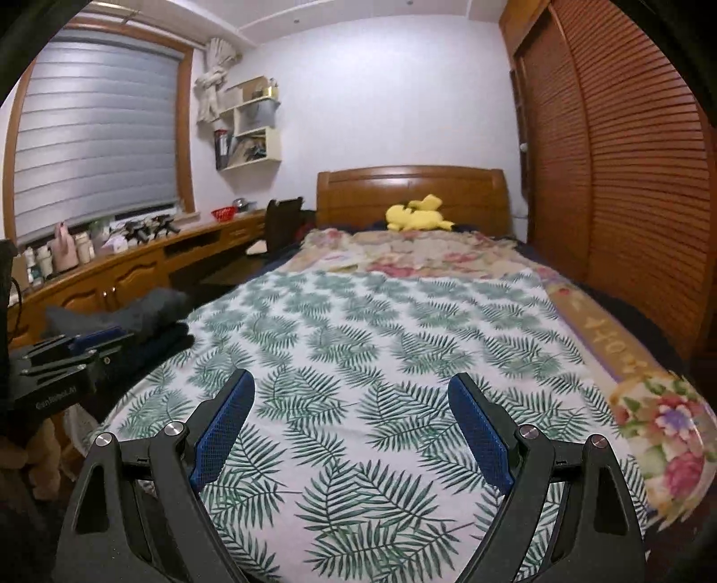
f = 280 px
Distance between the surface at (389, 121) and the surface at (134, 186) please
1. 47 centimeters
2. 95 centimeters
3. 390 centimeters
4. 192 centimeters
4

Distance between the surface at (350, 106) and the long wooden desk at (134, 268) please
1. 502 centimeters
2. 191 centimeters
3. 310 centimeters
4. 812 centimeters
2

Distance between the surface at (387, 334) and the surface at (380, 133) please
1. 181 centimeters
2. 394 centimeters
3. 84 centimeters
1

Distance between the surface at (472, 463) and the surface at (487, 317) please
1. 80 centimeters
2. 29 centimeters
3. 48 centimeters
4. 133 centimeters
3

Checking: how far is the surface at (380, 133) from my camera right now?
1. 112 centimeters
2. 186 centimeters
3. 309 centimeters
2

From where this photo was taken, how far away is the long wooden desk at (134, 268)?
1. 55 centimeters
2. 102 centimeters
2

